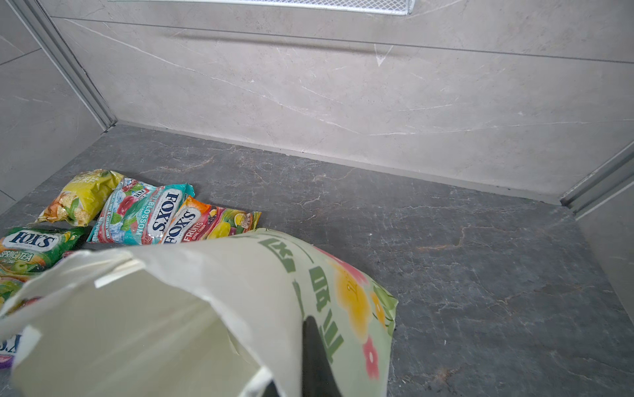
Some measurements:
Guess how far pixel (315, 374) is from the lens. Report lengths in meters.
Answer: around 0.061 meters
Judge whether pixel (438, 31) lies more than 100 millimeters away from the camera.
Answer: yes
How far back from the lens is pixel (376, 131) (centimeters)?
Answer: around 46.4 centimeters
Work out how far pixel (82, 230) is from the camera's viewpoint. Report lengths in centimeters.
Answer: around 40.2 centimeters
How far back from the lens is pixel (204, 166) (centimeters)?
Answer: around 51.8 centimeters
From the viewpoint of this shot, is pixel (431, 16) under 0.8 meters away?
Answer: yes
